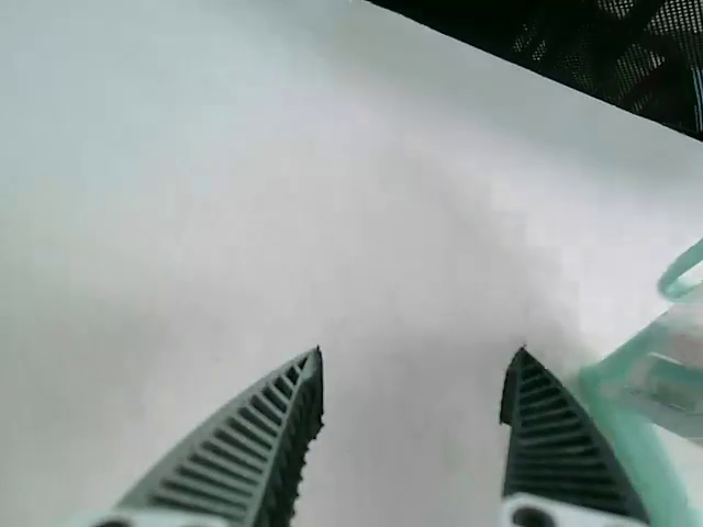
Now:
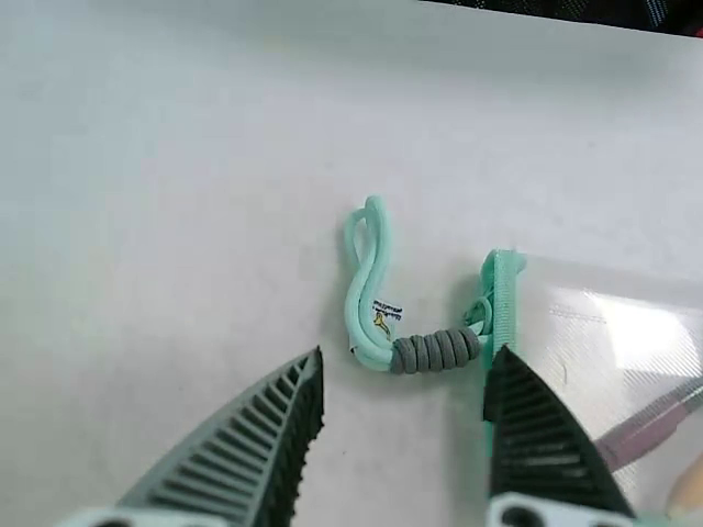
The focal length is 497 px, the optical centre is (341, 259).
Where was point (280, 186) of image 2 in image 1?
[334, 205]
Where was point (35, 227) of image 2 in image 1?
[116, 187]
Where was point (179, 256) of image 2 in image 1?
[236, 245]
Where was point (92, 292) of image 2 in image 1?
[155, 258]
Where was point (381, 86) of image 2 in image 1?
[440, 139]
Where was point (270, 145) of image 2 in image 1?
[333, 167]
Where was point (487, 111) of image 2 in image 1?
[524, 186]
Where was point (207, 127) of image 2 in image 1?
[282, 136]
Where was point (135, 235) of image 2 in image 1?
[201, 217]
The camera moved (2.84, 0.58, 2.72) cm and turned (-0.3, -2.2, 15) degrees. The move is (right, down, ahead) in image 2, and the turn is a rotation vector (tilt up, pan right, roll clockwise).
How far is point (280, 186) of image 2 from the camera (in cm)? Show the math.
Same point in image 1: (334, 205)
Lens distortion: small
Corrected for the turn = (334, 205) rotated by (0.3, 2.2, -15) degrees = (339, 204)
Parallax in x = 339 - 280 = 59 px
Pixels from centre = 339 - 341 = -2 px
Depth = (focal length * move right - pixels from centre * move ahead) / parallax = (497 * 2.84 - (-2) * 2.72) / 59 = (1411.48 - (-5.44)) / 59 = 1416.92 / 59 = 24.0 cm
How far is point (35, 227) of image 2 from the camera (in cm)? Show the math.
Same point in image 1: (116, 187)
Lens distortion: small
Corrected for the turn = (116, 187) rotated by (0.3, 2.2, -15) degrees = (127, 243)
Parallax in x = 127 - 35 = 92 px
Pixels from centre = 127 - 341 = -214 px
Depth = (focal length * move right - pixels from centre * move ahead) / parallax = (497 * 2.84 - (-214) * 2.72) / 92 = (1411.48 - (-582.08)) / 92 = 1993.56 / 92 = 21.7 cm
